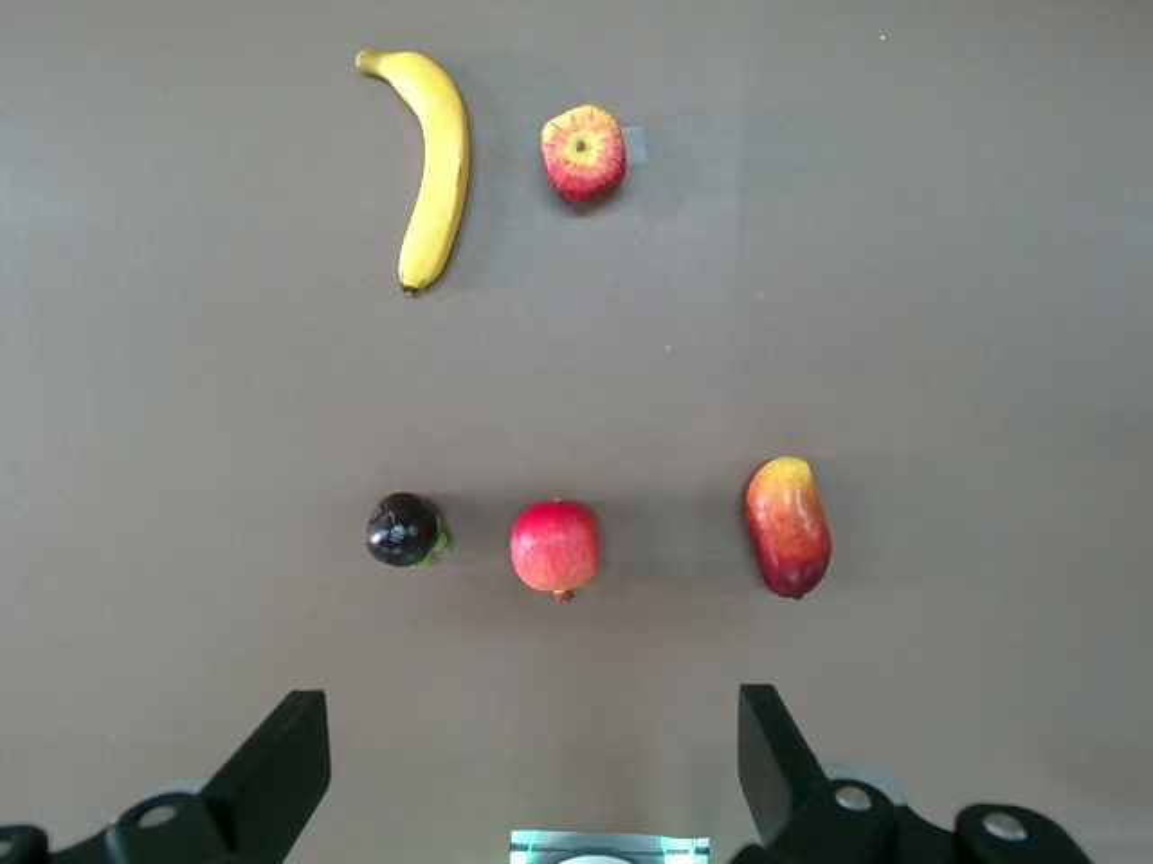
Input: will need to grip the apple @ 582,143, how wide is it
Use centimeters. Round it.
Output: Approximately 6 centimeters.
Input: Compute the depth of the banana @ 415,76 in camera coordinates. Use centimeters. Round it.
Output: Approximately 54 centimeters.
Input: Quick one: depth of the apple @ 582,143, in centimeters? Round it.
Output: Approximately 52 centimeters.
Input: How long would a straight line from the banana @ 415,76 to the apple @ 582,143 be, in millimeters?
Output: Approximately 144 millimeters.
